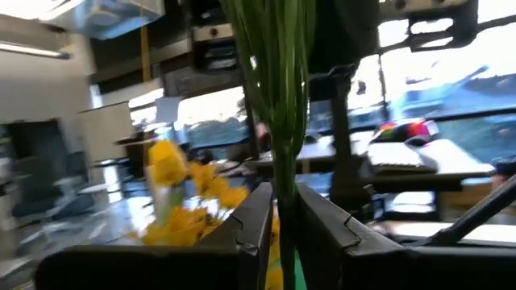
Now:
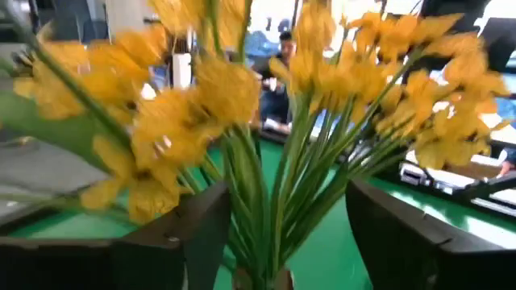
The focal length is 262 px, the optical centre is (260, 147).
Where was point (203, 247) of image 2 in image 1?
on the gripper
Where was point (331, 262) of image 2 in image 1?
out of view
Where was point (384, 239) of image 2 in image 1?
on the gripper
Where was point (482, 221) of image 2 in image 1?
hidden
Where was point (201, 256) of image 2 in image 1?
on the gripper
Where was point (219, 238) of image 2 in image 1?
on the gripper
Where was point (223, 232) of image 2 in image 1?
on the gripper
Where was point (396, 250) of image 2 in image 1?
on the gripper
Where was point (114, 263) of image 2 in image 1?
on the gripper
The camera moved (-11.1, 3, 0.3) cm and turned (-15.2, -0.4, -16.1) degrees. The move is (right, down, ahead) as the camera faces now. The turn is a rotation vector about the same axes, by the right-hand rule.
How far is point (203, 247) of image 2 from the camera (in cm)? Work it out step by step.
Match in image 1: it moves with the camera, so can't triangulate
Estimated depth ≈ 6.9 cm
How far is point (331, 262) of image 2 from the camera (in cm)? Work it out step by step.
Match in image 1: out of view, so can't triangulate
Estimated depth ≈ 35.2 cm
